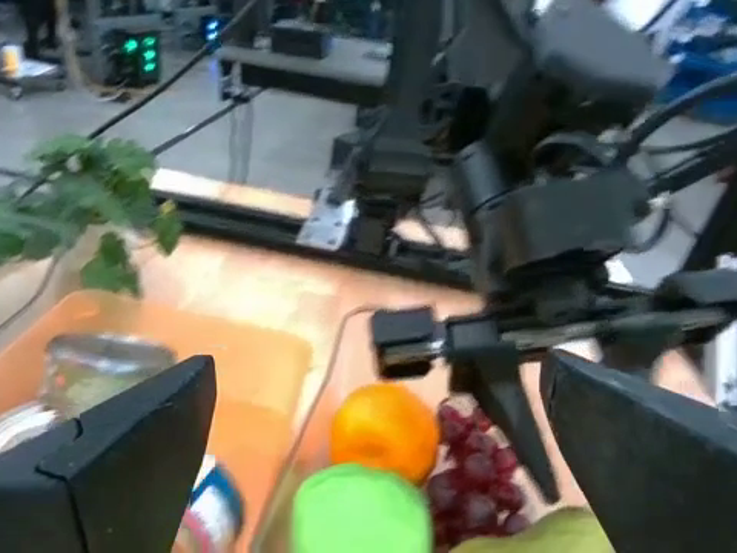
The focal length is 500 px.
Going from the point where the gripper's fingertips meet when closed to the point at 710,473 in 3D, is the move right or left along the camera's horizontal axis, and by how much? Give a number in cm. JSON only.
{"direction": "right", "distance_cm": 4.3}

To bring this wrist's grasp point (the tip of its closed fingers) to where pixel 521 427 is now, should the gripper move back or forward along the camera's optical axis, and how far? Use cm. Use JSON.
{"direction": "forward", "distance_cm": 11.8}

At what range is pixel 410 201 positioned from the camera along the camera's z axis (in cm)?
57.6

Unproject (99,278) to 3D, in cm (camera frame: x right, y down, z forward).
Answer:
(-21.2, 0.2, 37.5)

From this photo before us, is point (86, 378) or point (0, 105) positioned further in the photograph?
point (0, 105)

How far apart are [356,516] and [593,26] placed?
259mm

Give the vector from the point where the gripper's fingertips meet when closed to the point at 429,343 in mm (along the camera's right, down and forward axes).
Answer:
(28, 12, 135)

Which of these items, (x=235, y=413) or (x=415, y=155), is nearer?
(x=235, y=413)

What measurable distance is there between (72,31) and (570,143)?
4863 millimetres

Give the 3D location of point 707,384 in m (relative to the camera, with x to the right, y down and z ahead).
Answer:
(0.337, 0.108, 0.519)

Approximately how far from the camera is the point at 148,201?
456mm

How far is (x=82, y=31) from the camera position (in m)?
3.944

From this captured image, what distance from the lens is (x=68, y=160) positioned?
1.419 ft

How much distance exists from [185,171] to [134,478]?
302.0 cm

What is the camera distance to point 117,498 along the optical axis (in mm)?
65

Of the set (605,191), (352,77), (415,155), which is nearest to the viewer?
(605,191)

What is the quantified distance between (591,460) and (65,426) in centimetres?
8.8

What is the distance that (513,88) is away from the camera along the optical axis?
0.817 feet

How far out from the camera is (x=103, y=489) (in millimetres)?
62

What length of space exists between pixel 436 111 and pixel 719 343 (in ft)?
1.360

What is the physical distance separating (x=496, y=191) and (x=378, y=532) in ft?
0.595

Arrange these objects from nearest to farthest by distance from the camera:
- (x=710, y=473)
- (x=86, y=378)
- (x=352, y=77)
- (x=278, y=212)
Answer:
(x=710, y=473)
(x=86, y=378)
(x=278, y=212)
(x=352, y=77)

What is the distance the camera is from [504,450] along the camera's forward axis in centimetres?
30.8

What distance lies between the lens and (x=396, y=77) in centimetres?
49.4

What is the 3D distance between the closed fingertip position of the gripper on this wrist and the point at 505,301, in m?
0.153

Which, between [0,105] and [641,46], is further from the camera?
[0,105]

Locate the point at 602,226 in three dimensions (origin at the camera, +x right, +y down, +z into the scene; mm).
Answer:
(97, -21, 215)
